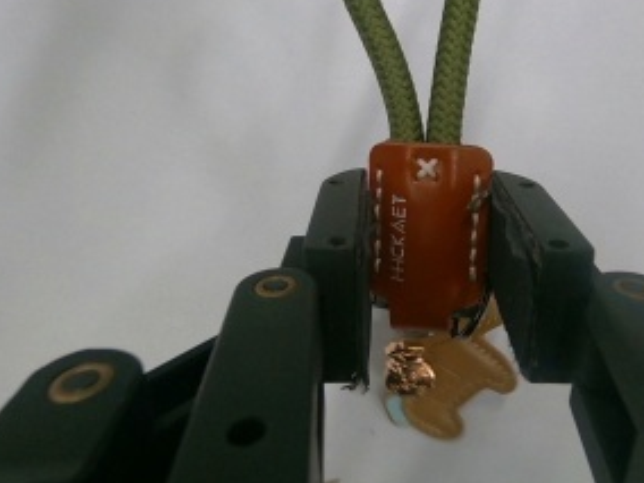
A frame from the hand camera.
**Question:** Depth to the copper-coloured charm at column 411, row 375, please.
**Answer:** 0.16m

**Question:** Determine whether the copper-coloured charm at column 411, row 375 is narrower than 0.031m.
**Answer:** Yes

